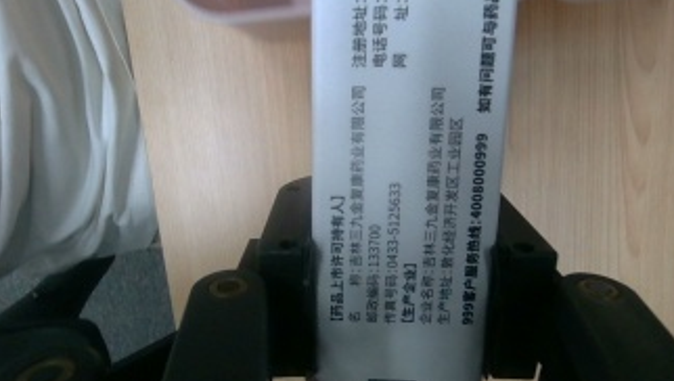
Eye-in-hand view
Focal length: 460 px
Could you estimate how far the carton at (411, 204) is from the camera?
Depth: 7.7 cm.

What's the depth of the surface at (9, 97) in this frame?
27.0 cm.

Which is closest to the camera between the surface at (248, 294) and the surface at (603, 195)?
The surface at (248, 294) is nearer.

